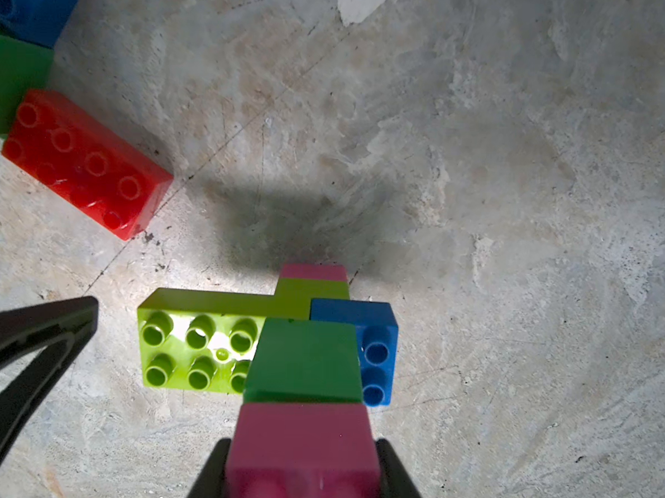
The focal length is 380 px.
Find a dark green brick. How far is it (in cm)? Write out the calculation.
Location: (302, 361)
Opposite edges: (252, 360), (359, 360)
Size in the image = 359 − 252 = 107 px
True size ≈ 3.1 cm
Distance from the camera = focal length × true size / size in the image = 380 × 3.1 / 107 = 11.0 cm
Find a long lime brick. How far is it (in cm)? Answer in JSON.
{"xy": [195, 348], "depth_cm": 13.8}
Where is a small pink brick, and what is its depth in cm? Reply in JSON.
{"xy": [302, 470], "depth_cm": 7.4}
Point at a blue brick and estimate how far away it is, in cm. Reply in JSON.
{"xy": [379, 348], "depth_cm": 13.8}
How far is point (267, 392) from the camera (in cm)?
9.6
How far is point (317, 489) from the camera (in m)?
0.075
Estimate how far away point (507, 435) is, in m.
0.211
